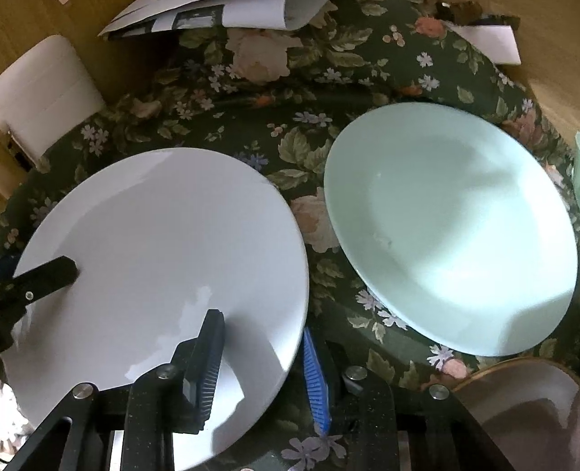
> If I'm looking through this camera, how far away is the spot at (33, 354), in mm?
105
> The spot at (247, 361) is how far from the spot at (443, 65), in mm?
217
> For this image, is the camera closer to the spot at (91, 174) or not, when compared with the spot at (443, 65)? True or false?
False.
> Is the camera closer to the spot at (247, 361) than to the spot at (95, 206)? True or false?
True.
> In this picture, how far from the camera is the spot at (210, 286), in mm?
134
